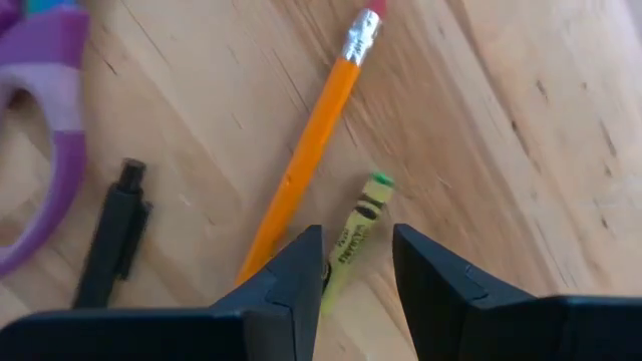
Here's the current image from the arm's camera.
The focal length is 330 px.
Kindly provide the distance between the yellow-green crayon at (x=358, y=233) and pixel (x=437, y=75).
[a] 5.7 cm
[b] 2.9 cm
[a]
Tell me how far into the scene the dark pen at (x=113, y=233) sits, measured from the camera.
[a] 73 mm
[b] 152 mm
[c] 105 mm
[c]
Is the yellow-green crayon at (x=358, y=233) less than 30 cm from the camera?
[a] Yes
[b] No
[a]
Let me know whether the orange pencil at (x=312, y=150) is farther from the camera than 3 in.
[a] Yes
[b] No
[a]
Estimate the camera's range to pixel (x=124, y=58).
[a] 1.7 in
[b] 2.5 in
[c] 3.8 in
[c]
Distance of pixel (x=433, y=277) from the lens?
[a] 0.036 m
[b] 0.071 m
[b]
